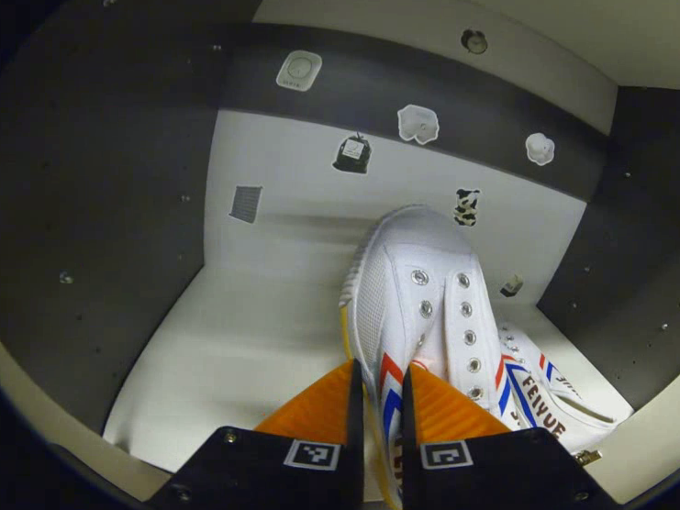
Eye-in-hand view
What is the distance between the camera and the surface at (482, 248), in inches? 12in
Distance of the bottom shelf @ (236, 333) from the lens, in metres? 0.25m
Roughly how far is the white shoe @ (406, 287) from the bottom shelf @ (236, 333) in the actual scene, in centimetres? 17cm
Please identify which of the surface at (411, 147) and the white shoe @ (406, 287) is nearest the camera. the white shoe @ (406, 287)
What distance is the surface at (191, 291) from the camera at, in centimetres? 29cm
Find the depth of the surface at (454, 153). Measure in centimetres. 25cm
